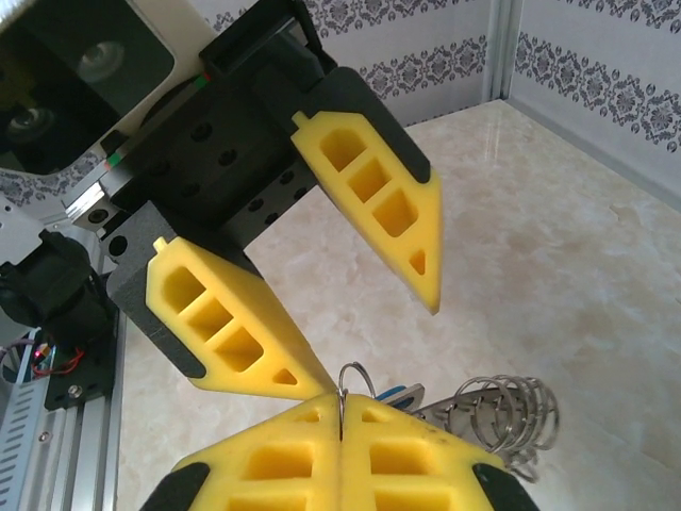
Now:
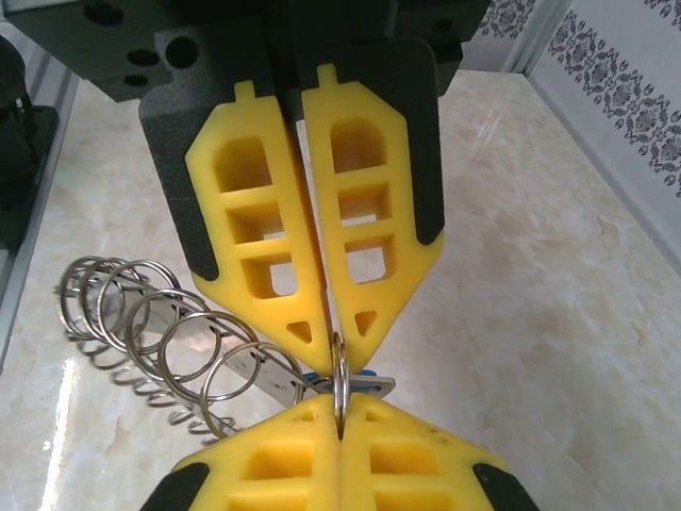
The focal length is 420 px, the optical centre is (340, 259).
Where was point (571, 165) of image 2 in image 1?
[570, 165]
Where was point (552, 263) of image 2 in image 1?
[575, 265]
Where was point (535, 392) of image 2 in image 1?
[589, 397]
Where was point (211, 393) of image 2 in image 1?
hidden
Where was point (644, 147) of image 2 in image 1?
[635, 125]
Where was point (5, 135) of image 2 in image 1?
[86, 307]
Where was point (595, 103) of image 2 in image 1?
[574, 101]
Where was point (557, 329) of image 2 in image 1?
[596, 328]
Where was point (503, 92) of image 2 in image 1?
[485, 121]
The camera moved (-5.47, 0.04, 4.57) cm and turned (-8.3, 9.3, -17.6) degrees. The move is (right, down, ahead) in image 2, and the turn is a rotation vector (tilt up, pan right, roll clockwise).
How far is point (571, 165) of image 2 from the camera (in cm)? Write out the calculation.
Same point in image 1: (570, 165)
Lens distortion: small
Without the rotation = (570, 165) rotated by (8.3, -9.3, 17.6) degrees = (519, 171)
Parallax in x = 519 - 571 = -52 px
Pixels from centre = 519 - 340 = 179 px
Depth = (focal length * move right - pixels from centre * move ahead) / parallax = (420 * (-5.47) - 179 * 4.57) / (-52) = (-2297.4 - 818.03) / (-52) = -3115.43 / (-52) = 59.9 cm
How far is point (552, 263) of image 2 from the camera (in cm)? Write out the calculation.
Same point in image 1: (575, 265)
Lens distortion: small
Without the rotation = (575, 265) rotated by (8.3, -9.3, 17.6) degrees = (490, 262)
Parallax in x = 490 - 552 = -62 px
Pixels from centre = 490 - 340 = 150 px
Depth = (focal length * move right - pixels from centre * move ahead) / parallax = (420 * (-5.47) - 150 * 4.57) / (-62) = (-2297.4 - 685.5) / (-62) = -2982.9 / (-62) = 48.1 cm
